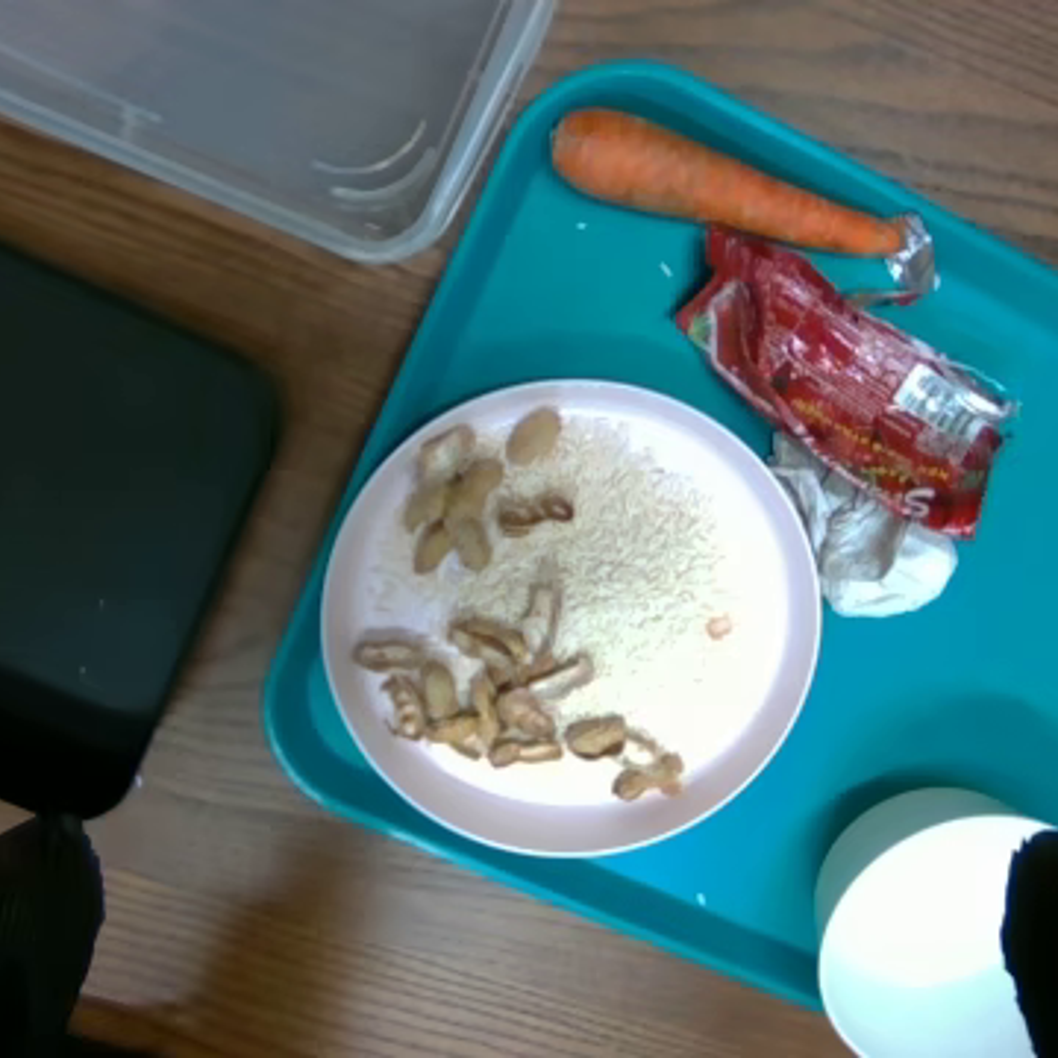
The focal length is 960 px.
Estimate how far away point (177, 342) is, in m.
0.349
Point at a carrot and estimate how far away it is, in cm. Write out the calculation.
Pixel: (627, 160)
Edges: (557, 133), (860, 254)
Size in the image = sqrt((860 - 557)^2 + (254 - 133)^2) = 326 px
Physical size: about 11.5 cm
Depth = focal length * physical size / size in the image = 960 * 11.5 / 326 = 33.9 cm
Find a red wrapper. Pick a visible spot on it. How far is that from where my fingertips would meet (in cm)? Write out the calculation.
Where the fingertips would meet: pixel (545, 869), depth: about 9.5 cm
Red wrapper: pixel (850, 383), depth: about 34.6 cm
Ahead = object depth - fingertip depth = 34.6 - 9.5 = 25.1 cm
Right of the fingertips: about 10.8 cm
Down from the fingertips: about -8.7 cm
Total distance = sqrt(ahead^2 + right^2 + down^2) = sqrt(25.1^2 + 10.8^2 + (-8.7)^2) = 28.7 cm
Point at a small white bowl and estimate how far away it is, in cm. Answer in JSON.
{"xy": [915, 871], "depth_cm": 39.6}
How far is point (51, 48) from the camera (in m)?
0.327
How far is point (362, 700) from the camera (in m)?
0.368
